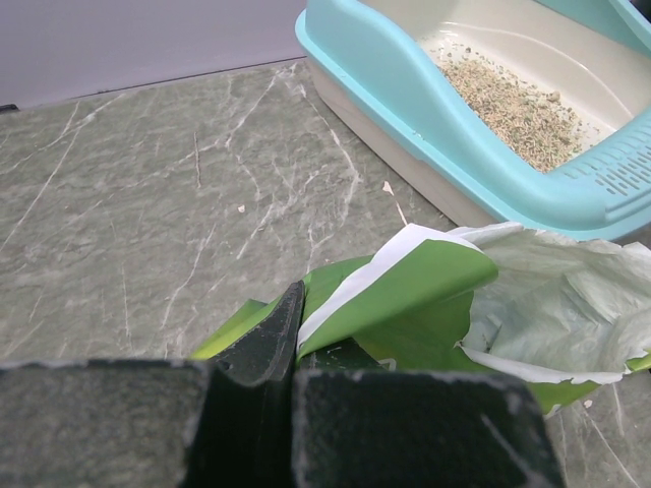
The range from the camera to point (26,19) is 51.9 cm.
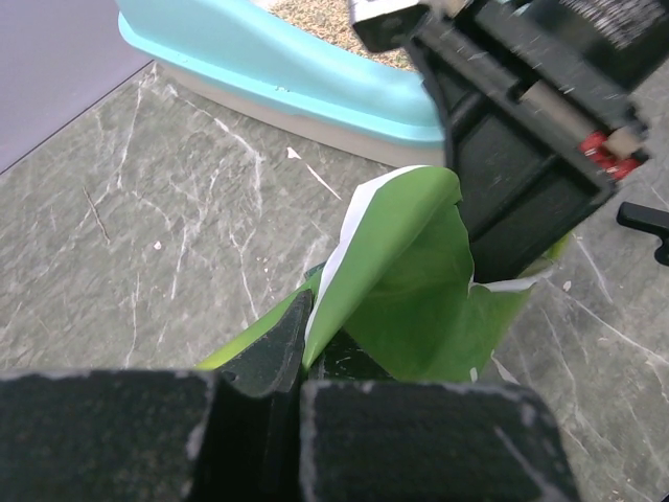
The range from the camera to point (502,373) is 31.3 cm.
